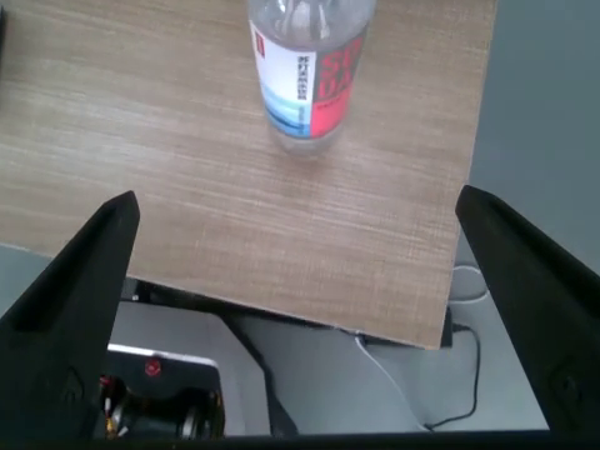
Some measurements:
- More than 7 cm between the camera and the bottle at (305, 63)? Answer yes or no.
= yes
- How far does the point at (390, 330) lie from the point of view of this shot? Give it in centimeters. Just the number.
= 30.2
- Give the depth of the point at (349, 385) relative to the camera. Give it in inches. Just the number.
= 38.4
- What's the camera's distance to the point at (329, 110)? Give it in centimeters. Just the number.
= 24.3
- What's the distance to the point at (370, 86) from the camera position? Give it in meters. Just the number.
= 0.340
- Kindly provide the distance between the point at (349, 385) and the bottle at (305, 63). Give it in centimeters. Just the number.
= 91.6
